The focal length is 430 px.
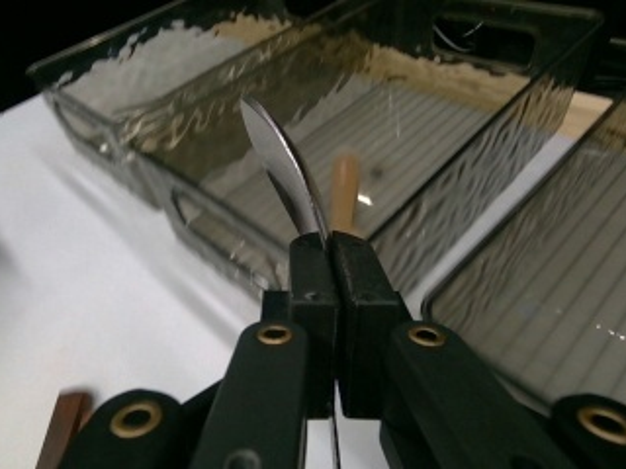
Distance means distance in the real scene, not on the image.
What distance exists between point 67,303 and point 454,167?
0.238 m

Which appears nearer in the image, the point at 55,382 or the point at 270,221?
the point at 55,382

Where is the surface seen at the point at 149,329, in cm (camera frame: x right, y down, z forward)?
(-9.3, 5.4, 23.6)

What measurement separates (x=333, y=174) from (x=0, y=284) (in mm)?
239

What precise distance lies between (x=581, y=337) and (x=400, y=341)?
0.182 metres

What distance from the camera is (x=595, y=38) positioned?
273 millimetres

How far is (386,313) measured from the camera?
0.246ft

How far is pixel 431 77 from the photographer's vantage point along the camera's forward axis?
369 millimetres

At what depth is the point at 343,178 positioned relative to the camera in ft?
0.935

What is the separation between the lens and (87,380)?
218 mm

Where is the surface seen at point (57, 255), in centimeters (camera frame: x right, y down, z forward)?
(-18.1, 1.5, 28.8)

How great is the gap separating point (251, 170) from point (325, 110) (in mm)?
85

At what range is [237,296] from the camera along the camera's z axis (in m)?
0.244

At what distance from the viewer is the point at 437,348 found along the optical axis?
0.067 m

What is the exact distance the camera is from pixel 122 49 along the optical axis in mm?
375

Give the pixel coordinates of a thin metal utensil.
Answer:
[286,170]

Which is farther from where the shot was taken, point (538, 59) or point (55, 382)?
point (538, 59)

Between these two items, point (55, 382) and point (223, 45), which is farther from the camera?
point (223, 45)
